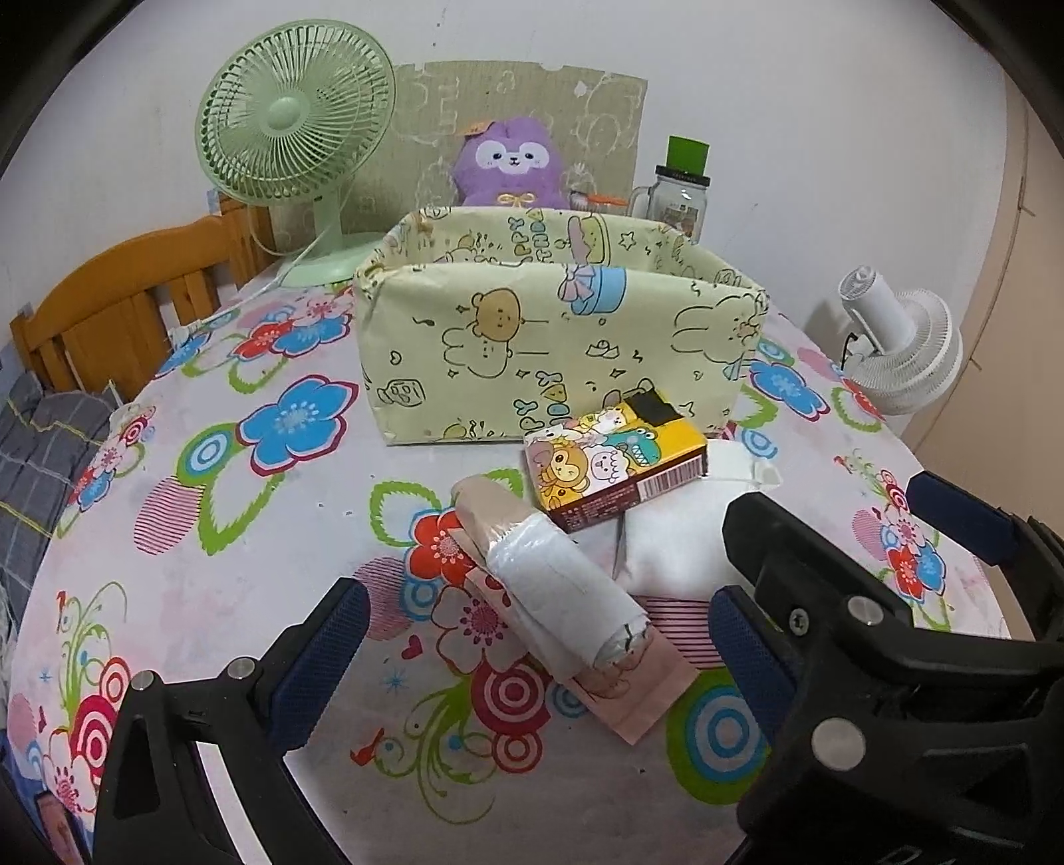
**Question:** In this picture, how far from the camera is the pale yellow fabric bin?
**Answer:** 17.6 centimetres

**Question:** the purple plush vs the yellow cartoon tissue pack, which is further away
**Answer:** the purple plush

**Question:** So how long's the yellow cartoon tissue pack?
**Answer:** 7.7 centimetres

